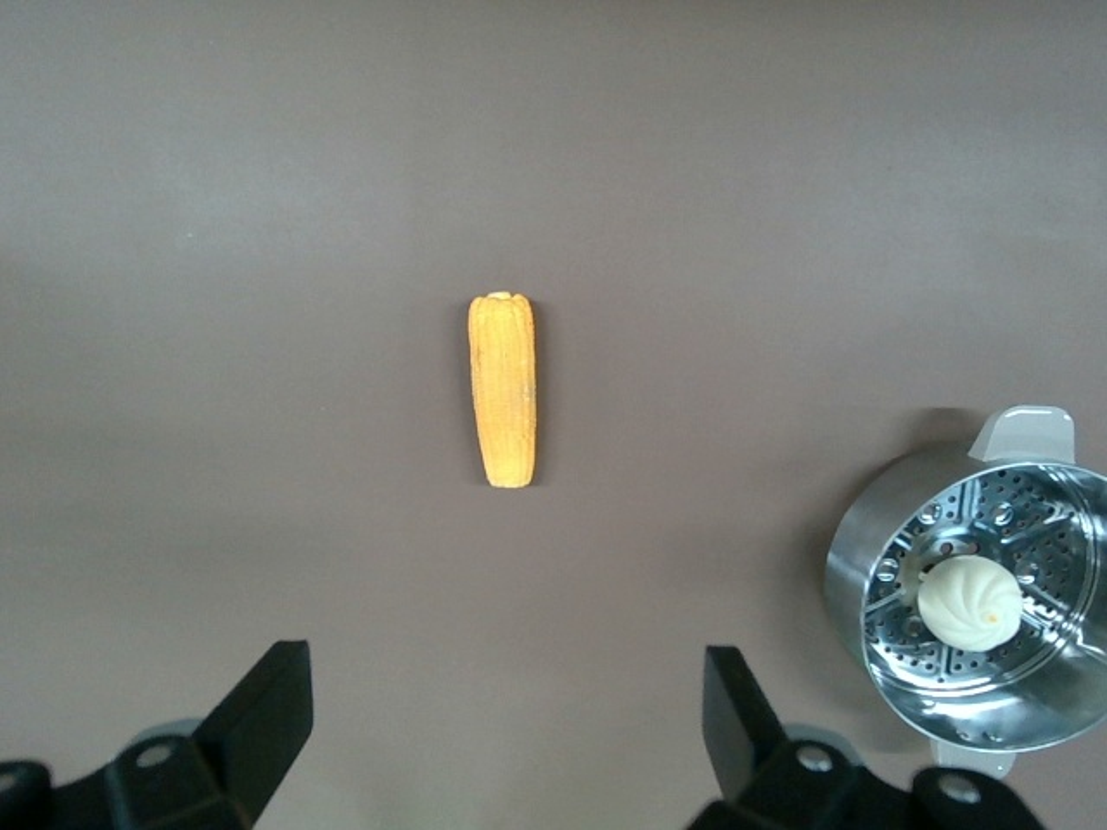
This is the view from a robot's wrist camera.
**Would a left-to-right scan of this photo reach the corn before the bun?**
Yes

**Cropping slivers off the image's lower edge, which object is lost sooner, the corn or the bun?**
The bun

**Suppose the camera faces due south. Is the corn on the east or west side of the bun?**
East

**If someone viewed this photo upside down, would the bun look lower than the corn to them?**
No

